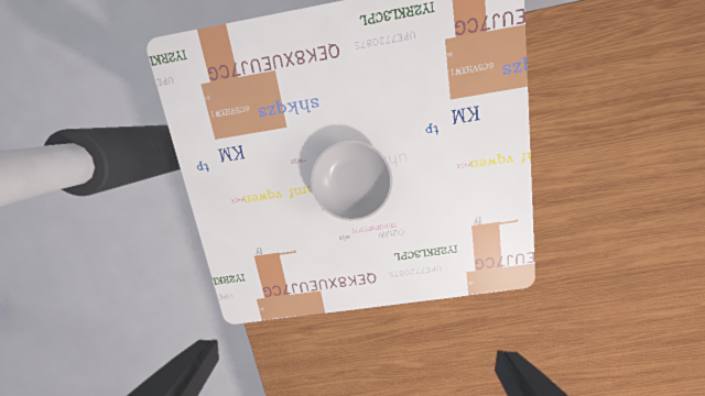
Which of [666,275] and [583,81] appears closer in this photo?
[583,81]

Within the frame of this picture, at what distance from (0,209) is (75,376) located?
71.8cm

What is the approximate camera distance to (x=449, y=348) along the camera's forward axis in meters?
0.504

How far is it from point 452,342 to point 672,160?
0.381m

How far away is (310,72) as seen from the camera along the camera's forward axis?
0.416 meters

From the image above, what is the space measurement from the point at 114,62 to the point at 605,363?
1429 mm

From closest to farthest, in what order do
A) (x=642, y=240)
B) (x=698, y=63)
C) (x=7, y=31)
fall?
(x=698, y=63) → (x=642, y=240) → (x=7, y=31)

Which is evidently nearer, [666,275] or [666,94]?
[666,94]

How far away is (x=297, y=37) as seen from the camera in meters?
0.407

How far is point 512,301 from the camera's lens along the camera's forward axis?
0.481 m

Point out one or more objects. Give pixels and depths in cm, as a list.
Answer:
- bowl (351, 180): 44.3 cm

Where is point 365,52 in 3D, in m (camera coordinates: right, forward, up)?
(0.016, 0.408, 0.180)

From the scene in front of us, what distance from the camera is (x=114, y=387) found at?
1.351 meters

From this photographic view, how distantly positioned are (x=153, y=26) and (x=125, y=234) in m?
0.709

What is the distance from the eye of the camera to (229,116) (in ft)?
1.421

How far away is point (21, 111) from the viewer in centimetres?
109.4

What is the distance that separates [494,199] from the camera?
445 mm

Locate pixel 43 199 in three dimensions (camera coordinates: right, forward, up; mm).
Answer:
(-1088, 1165, -6)
